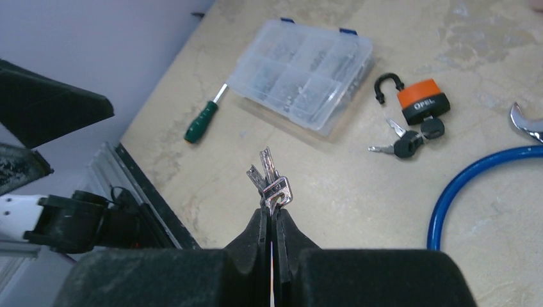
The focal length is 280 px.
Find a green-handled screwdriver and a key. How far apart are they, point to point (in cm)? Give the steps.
Green-handled screwdriver: pixel (196, 129), depth ≈ 49.6 cm
Key: pixel (432, 127), depth ≈ 29.6 cm
Difference in the image plane ≈ 31.0 cm
Depth difference = 49.6 - 29.6 = 20.0 cm
Distance = √(difference in the image plane² + depth difference²) = √(31.0² + 20.0²) = 36.9 cm
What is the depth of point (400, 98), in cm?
32.7
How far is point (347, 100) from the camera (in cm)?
36.6
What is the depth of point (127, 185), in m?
0.58
